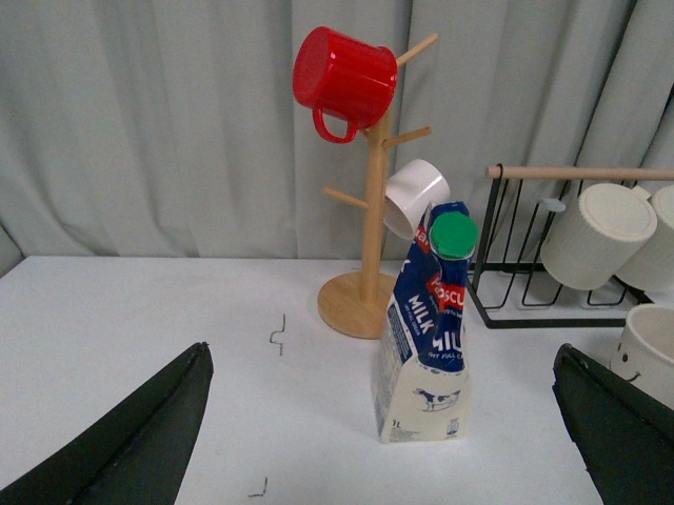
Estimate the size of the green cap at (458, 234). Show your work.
Physical span ≈ 3.0 cm
Edges: (431, 232), (477, 236)
Apparent span = sqrt((477 - 431)^2 + (236 - 232)^2) = 46 px
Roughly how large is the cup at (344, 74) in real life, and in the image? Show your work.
Physical span ≈ 8.6 cm
Edges: (323, 137), (357, 40)
Apparent span = sqrt((357 - 323)^2 + (137 - 40)^2) = 103 px
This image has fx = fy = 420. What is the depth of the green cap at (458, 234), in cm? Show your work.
Depth = focal length * physical span / apparent span = 420 * 3.0 / 46 = 27.4 cm
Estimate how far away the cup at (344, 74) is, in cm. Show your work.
Depth = focal length * physical span / apparent span = 420 * 8.6 / 103 = 35.1 cm
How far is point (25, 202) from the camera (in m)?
0.56
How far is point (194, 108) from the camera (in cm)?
48.0
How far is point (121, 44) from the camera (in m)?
0.45
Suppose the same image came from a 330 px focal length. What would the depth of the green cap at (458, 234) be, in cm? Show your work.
Depth = focal length * physical span / apparent span = 330 * 3.0 / 46 = 21.5 cm
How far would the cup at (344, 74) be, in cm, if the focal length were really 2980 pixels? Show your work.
Depth = focal length * physical span / apparent span = 2980 * 8.6 / 103 = 248.8 cm
